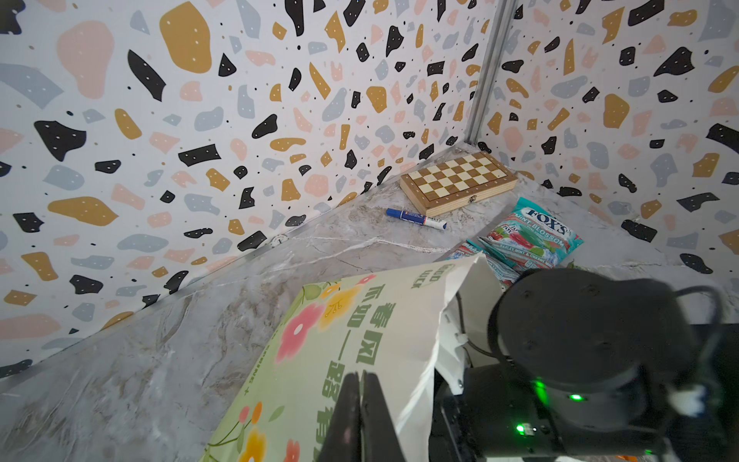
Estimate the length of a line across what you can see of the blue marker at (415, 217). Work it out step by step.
Real span ≈ 13.0 cm
Edges: (386, 210), (446, 226)
Span in pixels = √((446 − 386)² + (226 − 210)²) = 62 px
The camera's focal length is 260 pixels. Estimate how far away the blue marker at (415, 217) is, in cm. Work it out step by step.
Depth = focal length × real span ÷ span in pixels = 260 × 13.0 ÷ 62 = 54.5 cm
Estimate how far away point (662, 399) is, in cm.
9.9
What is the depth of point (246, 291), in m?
0.473
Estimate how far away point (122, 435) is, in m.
0.346
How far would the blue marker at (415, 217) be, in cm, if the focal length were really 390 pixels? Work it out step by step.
Depth = focal length × real span ÷ span in pixels = 390 × 13.0 ÷ 62 = 81.8 cm
